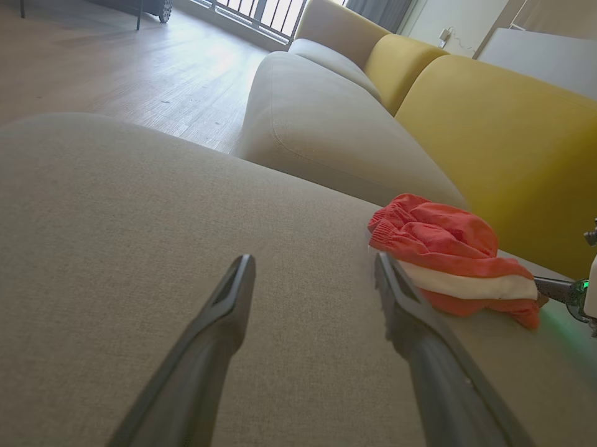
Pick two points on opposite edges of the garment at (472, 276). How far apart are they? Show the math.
Real size ~ 19.2 cm
Edges: (393, 200), (522, 325)
Size in the image = sqrt((522 - 393)**2 + (325 - 200)**2) = 180 px
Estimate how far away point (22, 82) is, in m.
0.899
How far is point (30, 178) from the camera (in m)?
0.232
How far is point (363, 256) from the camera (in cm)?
30.4
